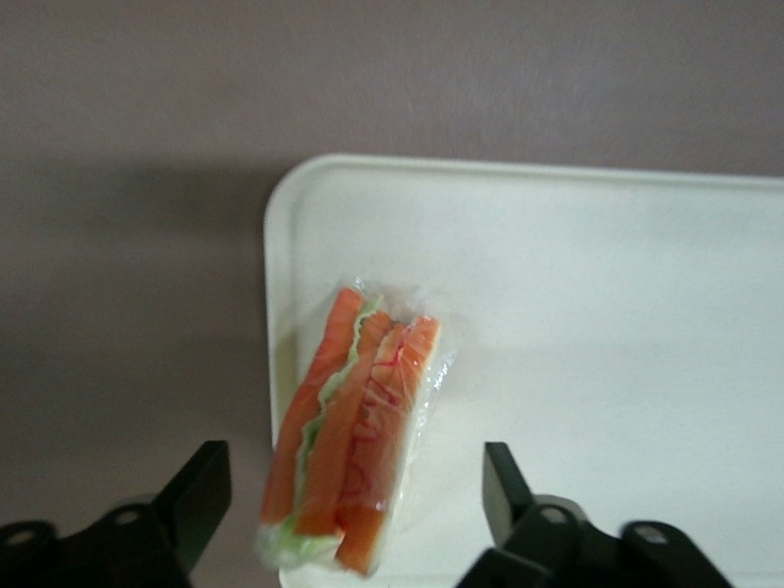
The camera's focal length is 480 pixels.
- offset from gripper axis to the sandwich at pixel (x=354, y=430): 0.2 centimetres left / 0.5 centimetres up
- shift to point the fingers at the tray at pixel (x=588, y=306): 11.1 centimetres right / 3.5 centimetres up
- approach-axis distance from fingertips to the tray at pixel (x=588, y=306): 8.5 centimetres
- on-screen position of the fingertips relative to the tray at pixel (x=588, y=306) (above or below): below
